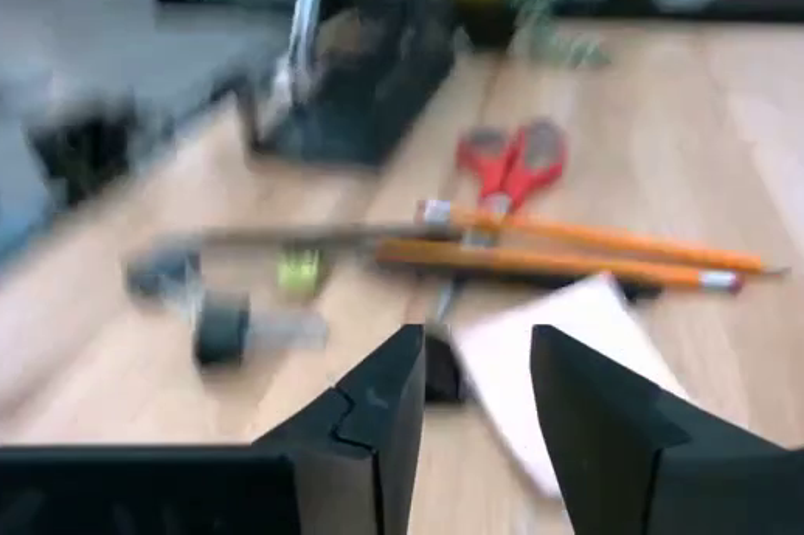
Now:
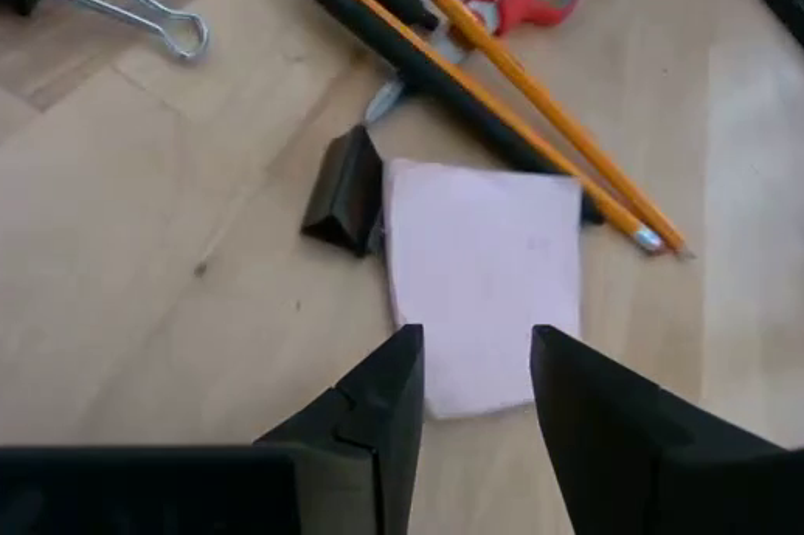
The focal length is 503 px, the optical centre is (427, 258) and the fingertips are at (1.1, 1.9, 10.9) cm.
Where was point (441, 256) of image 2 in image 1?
[518, 380]
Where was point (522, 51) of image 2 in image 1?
[537, 209]
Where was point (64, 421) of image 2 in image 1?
out of view
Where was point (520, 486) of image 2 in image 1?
out of view
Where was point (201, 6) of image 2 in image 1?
[320, 310]
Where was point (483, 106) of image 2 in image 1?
[512, 262]
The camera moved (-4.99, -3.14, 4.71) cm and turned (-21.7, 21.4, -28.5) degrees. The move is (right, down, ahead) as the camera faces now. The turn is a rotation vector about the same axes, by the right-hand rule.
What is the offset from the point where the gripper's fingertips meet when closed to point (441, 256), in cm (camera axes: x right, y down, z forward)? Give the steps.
In image 1: (518, 380)
Lens distortion: small
With the camera's turn undone = (518, 380) rotated by (21.7, -21.4, 28.5) degrees = (312, 174)
Parallax in x = 312 - 441 = -129 px
Pixels from centre = 312 - 427 = -115 px
Depth = (focal length * move right - pixels from centre * move ahead) / parallax = (503 * (-4.99) - (-115) * 4.71) / (-129) = (-2509.97 - (-541.65)) / (-129) = -1968.32 / (-129) = 15.3 cm
Right of the camera = (x - centre x) * depth / focal length = (441 - 427) * 15.3 / 503 = 0.4 cm
Down from the camera = (y - centre y) * depth / focal length = (256 - 258) * 15.3 / 503 = -0.1 cm
Offset = (right, down, depth) - fingertips = (0.4, -0.1, 15.3) - (1.1, 1.9, 10.9) = (-0.7, -2.0, 4.4) cm
Would closing now pinch that exact spot? no
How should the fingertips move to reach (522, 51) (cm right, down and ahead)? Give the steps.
In image 1: (537, 209)
Lens distortion: small
With the camera's turn undone = (537, 209) rotated by (21.7, -21.4, 28.5) degrees = (415, 27)
Parallax in x = 415 - 522 = -107 px
Pixels from centre = 415 - 427 = -12 px
Depth = (focal length * move right - pixels from centre * move ahead) / parallax = (503 * (-4.99) - (-12) * 4.71) / (-107) = (-2509.97 - (-56.52)) / (-107) = -2453.45 / (-107) = 22.9 cm
Right of the camera = (x - centre x) * depth / focal length = (522 - 427) * 22.9 / 503 = 4.3 cm
Down from the camera = (y - centre y) * depth / focal length = (51 - 258) * 22.9 / 503 = -9.4 cm
Offset = (right, down, depth) - fingertips = (4.3, -9.4, 22.9) - (1.1, 1.9, 10.9) = (3.2, -11.3, 12.0) cm
Would closing now pinch that exact spot? no
